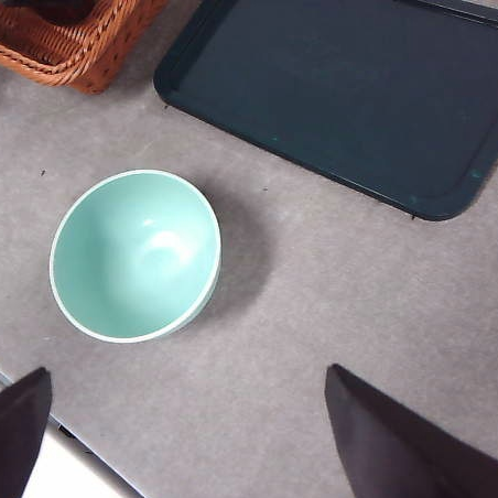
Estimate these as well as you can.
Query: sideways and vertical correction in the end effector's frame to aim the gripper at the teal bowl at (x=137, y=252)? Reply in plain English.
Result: Move 1.6 in left and 2.3 in down.
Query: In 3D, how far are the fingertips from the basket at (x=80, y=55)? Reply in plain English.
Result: Around 13.0 in, I'd say.
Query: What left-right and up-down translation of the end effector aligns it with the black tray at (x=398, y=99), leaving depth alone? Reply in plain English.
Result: About 6.0 in right and 2.0 in up.
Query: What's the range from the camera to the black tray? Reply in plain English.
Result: Close to 14.2 in.
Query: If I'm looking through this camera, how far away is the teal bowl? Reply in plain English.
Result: The teal bowl sits about 15.0 in away.
